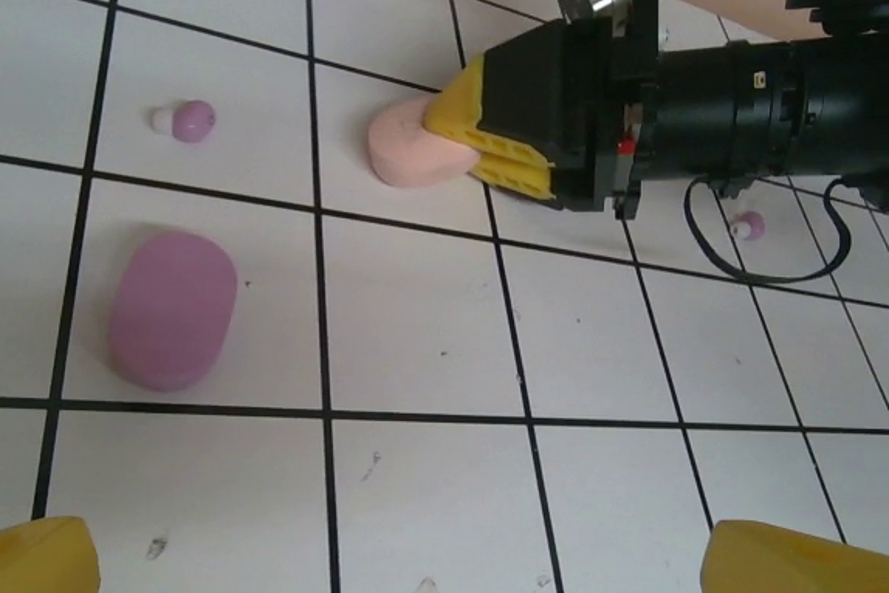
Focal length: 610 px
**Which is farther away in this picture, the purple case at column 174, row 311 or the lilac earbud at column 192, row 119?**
The lilac earbud

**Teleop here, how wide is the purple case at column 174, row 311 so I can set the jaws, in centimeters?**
About 4 centimeters

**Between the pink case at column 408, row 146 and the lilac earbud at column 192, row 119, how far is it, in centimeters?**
About 10 centimeters

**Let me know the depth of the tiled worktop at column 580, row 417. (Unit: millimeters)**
About 302 millimeters

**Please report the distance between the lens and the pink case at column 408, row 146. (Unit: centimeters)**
About 30 centimeters

